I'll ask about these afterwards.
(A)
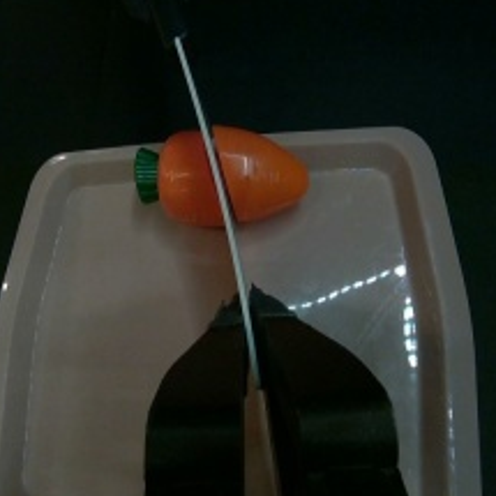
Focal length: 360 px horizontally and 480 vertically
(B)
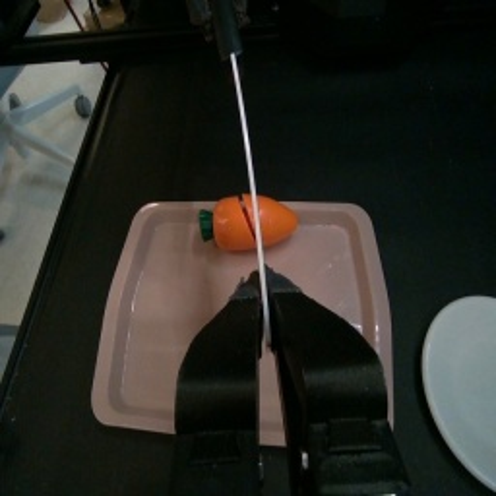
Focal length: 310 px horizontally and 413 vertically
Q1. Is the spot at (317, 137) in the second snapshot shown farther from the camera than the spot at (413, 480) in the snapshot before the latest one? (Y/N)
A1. Y

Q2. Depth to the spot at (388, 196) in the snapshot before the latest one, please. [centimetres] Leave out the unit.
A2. 18.5

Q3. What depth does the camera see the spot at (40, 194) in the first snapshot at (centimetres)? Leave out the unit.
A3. 20.8

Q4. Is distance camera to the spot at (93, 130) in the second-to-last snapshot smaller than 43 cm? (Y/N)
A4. Y

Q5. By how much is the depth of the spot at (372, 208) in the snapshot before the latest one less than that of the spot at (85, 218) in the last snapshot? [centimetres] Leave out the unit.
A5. 14.3

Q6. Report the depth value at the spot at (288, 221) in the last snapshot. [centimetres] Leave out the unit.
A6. 26.8

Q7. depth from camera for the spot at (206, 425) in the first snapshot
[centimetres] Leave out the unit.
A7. 7.1

